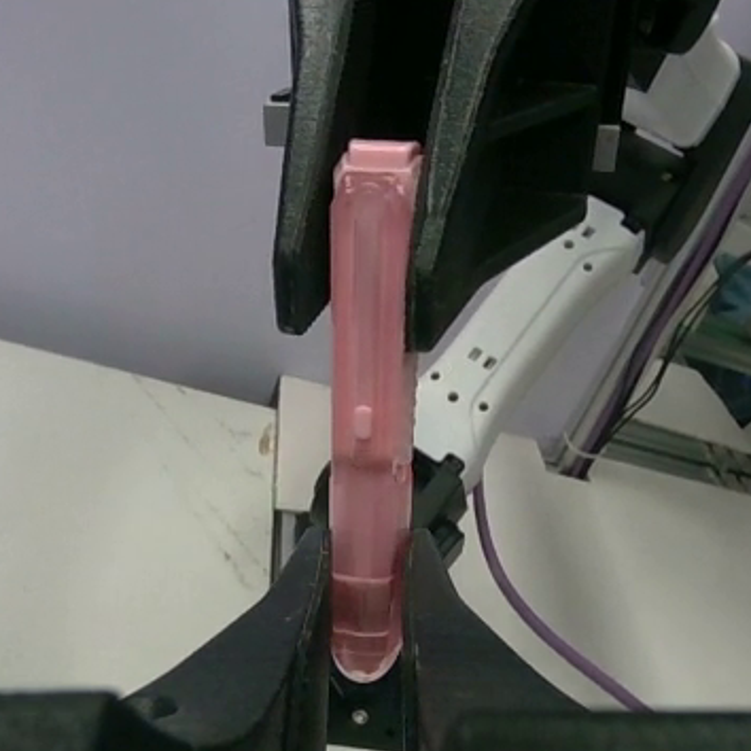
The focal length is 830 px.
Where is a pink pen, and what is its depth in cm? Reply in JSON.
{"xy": [376, 177], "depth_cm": 11.2}
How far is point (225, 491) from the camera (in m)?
0.634
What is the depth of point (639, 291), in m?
0.762
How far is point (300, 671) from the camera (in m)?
0.094
